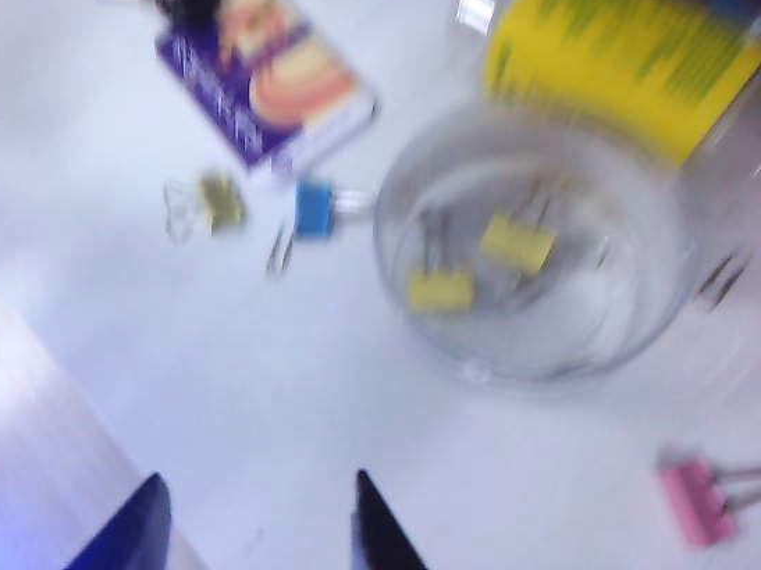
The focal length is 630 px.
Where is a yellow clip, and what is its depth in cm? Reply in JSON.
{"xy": [512, 242], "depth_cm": 25.1}
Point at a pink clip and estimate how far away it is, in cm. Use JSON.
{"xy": [697, 501], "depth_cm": 21.4}
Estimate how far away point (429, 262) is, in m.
0.266
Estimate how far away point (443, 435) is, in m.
0.244
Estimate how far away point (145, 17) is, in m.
0.344
